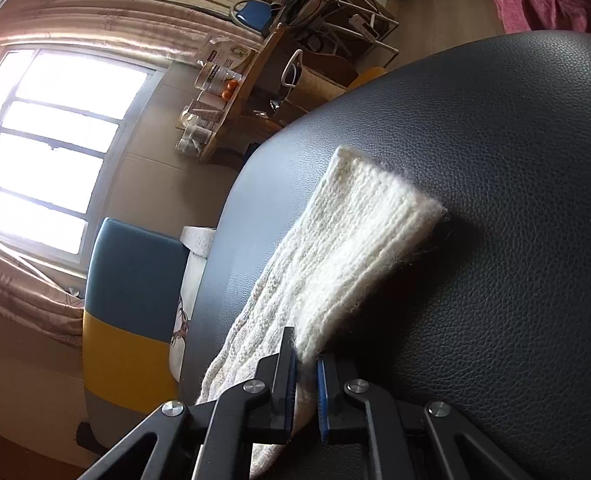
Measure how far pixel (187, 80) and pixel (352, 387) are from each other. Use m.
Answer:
1.483 meters
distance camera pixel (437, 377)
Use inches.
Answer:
2.8 inches
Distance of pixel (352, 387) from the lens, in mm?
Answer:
74 millimeters
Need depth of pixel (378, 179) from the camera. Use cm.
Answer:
11.8 centimeters
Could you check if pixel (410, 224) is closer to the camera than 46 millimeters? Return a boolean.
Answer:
false
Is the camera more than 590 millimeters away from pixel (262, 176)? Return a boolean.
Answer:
false
